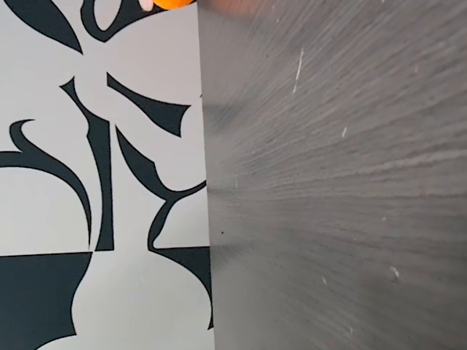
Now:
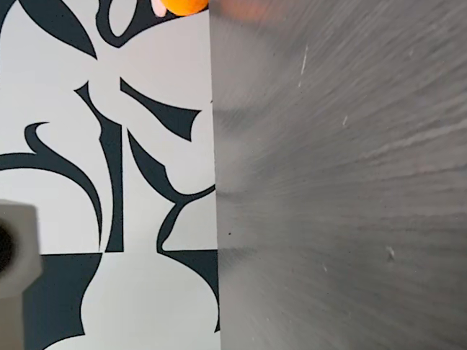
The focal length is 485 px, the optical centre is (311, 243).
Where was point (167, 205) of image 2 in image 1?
[157, 202]
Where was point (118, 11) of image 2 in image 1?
[103, 4]
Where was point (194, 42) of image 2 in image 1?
[183, 35]
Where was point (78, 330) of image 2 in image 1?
[70, 331]
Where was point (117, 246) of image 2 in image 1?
[107, 245]
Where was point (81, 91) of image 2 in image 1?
[66, 87]
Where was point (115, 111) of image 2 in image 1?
[102, 107]
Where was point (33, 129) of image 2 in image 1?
[18, 127]
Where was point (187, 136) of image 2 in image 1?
[176, 132]
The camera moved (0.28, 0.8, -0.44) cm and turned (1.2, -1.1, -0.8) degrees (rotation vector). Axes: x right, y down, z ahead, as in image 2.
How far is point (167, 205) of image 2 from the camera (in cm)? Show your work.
Same point in image 1: (157, 202)
Lens distortion: small
With the camera's turn undone = (157, 202) rotated by (-1.2, 1.1, 0.8) degrees = (168, 210)
Shift in y = 210 - 205 = 5 px, too small to triangulate
Estimated depth: about 69.3 cm
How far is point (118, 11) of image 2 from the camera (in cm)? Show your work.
Same point in image 1: (103, 4)
Lens distortion: small, but non-square pixels can throw off triangulation
Estimated depth: about 66.3 cm
